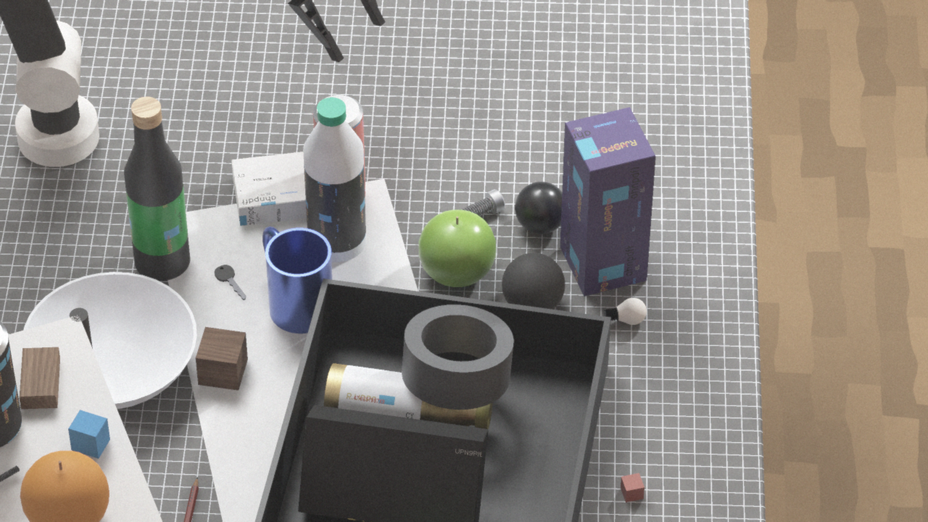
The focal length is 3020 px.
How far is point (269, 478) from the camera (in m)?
2.942
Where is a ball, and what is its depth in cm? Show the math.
Pixel: (539, 207)
Opposite edges: (538, 181), (538, 233)
Size in the image = 233 − 181 = 52 px
Actual size ≈ 5.6 cm
Depth = focal length × actual size ÷ size in the image = 3020 × 5.6 ÷ 52 = 325.2 cm
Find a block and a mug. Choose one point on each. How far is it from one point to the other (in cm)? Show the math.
Block: at (221, 358), depth ≈ 308.7 cm
Mug: at (295, 275), depth ≈ 310.2 cm
Difference across the image ≈ 11.3 cm
Depth difference = 310.2 − 308.7 = 1.5 cm
Distance = √(difference across the image² + depth difference²) = √(11.3² + 1.5²) = 11.4 cm
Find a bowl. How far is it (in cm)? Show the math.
Pixel: (127, 330)
Opposite edges: (67, 283), (177, 375)
Size in the image = √((177 − 67)² + (375 − 283)²) = 143 px
Actual size ≈ 15.7 cm
Depth = focal length × actual size ÷ size in the image = 3020 × 15.7 ÷ 143 = 331.6 cm
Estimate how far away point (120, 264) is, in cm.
323.4
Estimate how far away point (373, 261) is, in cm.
323.6
